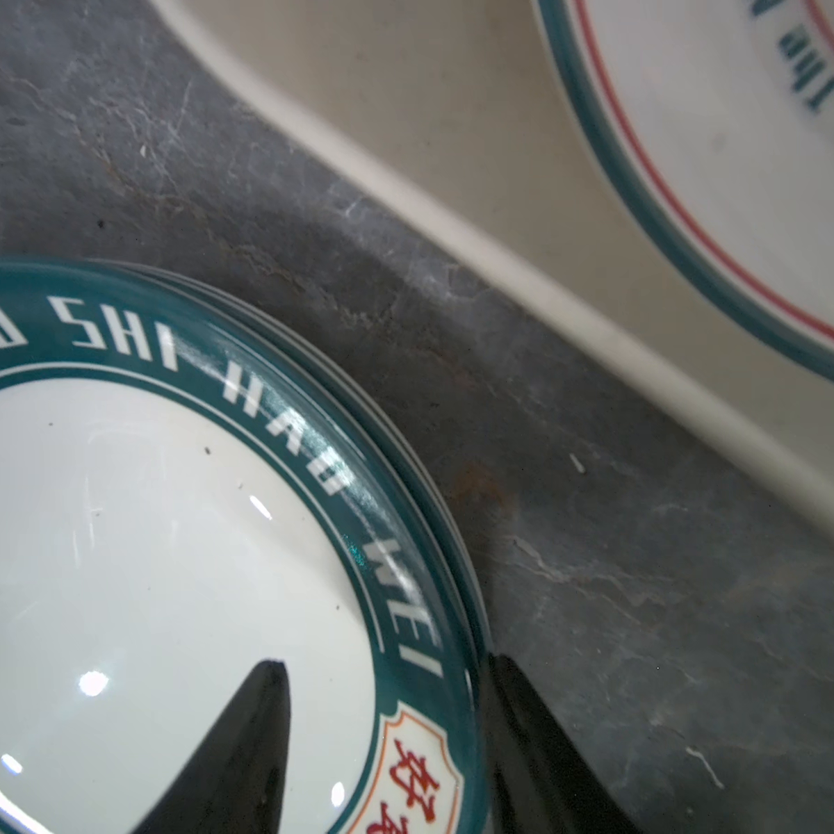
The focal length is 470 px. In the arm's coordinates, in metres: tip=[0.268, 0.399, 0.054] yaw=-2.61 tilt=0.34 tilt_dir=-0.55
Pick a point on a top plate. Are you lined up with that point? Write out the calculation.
Top plate: pixel (828, 146)
Going straight down, the gripper lands at: (383, 640)
Error right in the picture ≈ 0.087 m
Error up in the picture ≈ 0.099 m
Picture right, in the arm's axes = (cos(yaw), sin(yaw)) = (cos(-2.61), sin(-2.61)) = (-0.862, -0.507)
Picture up, in the arm's axes = (-sin(yaw), cos(yaw)) = (0.507, -0.862)
Move = error right × picture right + error up × picture up = 0.087 × (-0.862, -0.507) + 0.099 × (0.507, -0.862) = (-0.025, -0.129) m
New position = tip + move = (0.268, 0.399) + (-0.025, -0.129) = (0.243, 0.270) m
Length of the move = √((-0.025)² + (-0.129)²) = 0.131 m
Lined up (within 0.02 m)? 0.131 ≥ 0.02, so no
